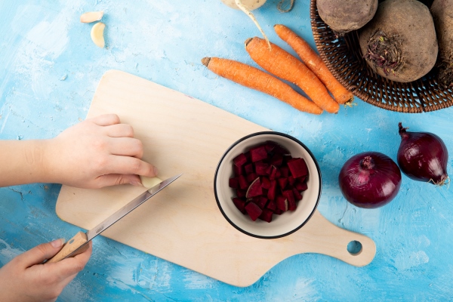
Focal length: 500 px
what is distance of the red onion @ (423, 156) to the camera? The picture puts the red onion @ (423, 156) at a depth of 63.4 centimeters.
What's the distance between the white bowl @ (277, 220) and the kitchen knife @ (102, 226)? A straight line from the white bowl @ (277, 220) to the kitchen knife @ (102, 226) would be 21.4 centimeters long.
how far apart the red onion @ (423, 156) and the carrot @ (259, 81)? The distance separating the red onion @ (423, 156) and the carrot @ (259, 81) is roughly 23.2 centimeters.
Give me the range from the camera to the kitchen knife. Along the camera's viewing axis, the kitchen knife is 60.1 centimeters out.
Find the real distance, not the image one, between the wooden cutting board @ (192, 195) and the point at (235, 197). From the wooden cutting board @ (192, 195) to the point at (235, 197) it is 6.2 centimeters.
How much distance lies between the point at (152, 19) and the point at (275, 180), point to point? The Euclidean distance from the point at (152, 19) to the point at (275, 180) measures 28.0 centimeters.
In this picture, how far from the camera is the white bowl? The white bowl sits 61.4 centimeters from the camera.
